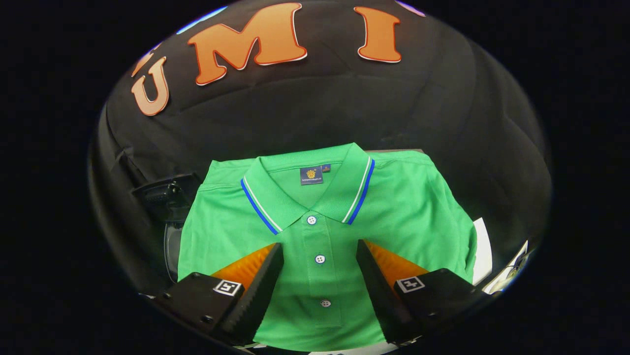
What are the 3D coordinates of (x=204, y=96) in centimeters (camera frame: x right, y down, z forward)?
(-41.9, -35.2, 37.6)

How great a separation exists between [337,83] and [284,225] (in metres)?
0.538

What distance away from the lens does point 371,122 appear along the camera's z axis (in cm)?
60.0

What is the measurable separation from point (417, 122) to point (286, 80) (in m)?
0.604

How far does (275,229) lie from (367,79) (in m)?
0.591

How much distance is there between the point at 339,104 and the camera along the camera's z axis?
0.523 m

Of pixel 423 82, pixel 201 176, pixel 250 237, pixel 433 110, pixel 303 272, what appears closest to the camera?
pixel 303 272

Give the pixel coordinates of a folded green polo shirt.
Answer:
[408, 207]

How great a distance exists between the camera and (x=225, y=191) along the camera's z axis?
16.9 centimetres

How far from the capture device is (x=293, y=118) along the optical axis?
1.808 ft

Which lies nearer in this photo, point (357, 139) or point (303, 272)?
point (303, 272)

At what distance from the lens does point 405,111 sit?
550 mm

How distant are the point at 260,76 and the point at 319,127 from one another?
33.1 centimetres

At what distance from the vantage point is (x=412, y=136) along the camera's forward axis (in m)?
0.669

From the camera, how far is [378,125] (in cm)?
61.6

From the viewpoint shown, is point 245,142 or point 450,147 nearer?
point 245,142

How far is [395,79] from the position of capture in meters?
0.426

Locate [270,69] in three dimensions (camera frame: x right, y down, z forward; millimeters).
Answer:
(-157, -411, 367)

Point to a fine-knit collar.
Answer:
(357, 190)
